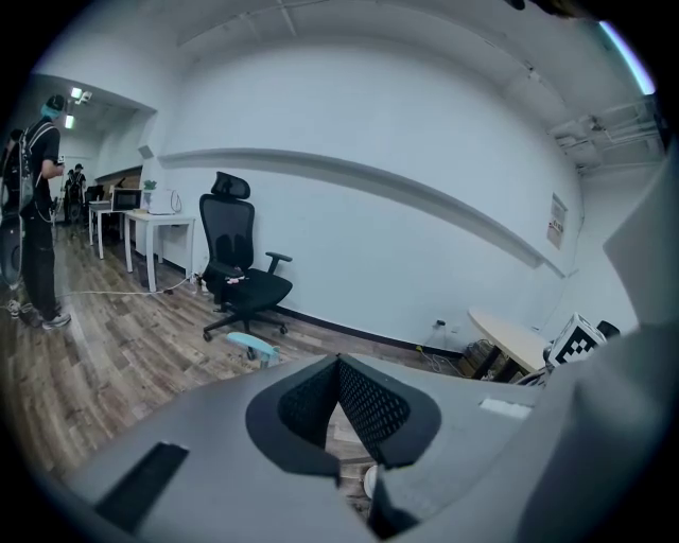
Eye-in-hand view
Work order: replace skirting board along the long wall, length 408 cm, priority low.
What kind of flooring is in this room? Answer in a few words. Wood-look planks
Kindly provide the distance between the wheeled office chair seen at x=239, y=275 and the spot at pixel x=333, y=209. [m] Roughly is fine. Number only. 0.9
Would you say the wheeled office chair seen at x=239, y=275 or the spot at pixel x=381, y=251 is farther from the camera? spot at pixel x=381, y=251
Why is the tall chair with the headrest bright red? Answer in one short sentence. The chair with the headrest is black, not red.
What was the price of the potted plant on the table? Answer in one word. Unknown
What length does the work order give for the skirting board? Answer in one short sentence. The work order gives a length of 408 cm.
